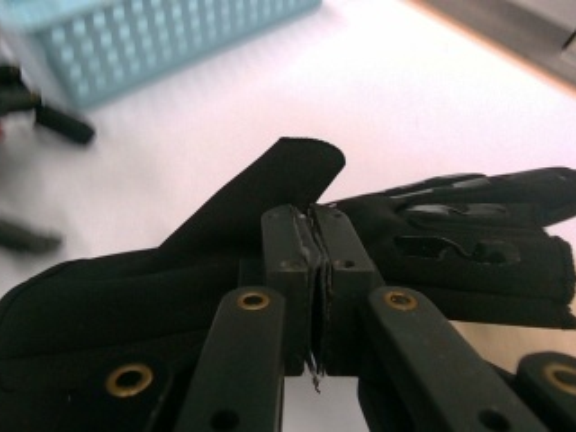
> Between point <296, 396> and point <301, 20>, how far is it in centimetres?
about 34.3cm
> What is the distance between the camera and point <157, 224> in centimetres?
about 26.6cm
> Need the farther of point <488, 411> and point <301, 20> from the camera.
point <301, 20>
